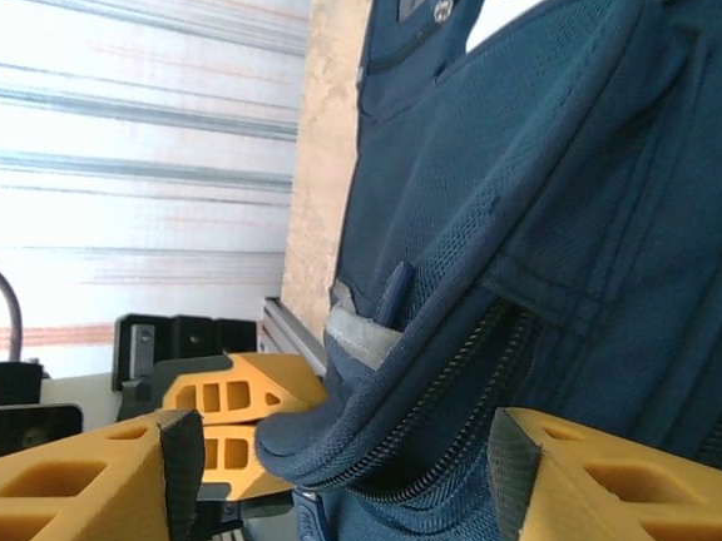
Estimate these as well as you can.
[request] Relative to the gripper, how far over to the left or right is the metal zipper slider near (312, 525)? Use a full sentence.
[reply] The horizontal offset in the image from the tool tip to the metal zipper slider near (312, 525) is 1.2 cm left.
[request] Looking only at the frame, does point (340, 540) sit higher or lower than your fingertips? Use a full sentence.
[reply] In the frame, point (340, 540) appears lower than the fingertips.
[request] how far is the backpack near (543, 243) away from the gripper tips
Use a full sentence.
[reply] The gap between the jaw tips and the backpack is about 5.8 cm.
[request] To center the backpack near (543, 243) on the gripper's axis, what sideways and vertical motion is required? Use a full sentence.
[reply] To line the gripper up with the backpack near (543, 243) in its own frame, it should move 4.2 cm right and 2.8 cm up.
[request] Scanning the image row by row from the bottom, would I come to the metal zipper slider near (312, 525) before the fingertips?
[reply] Yes.
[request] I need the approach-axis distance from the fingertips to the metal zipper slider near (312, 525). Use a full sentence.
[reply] Moving straight along its axis, the tool tip reaches the level of the metal zipper slider near (312, 525) after 3.3 cm.
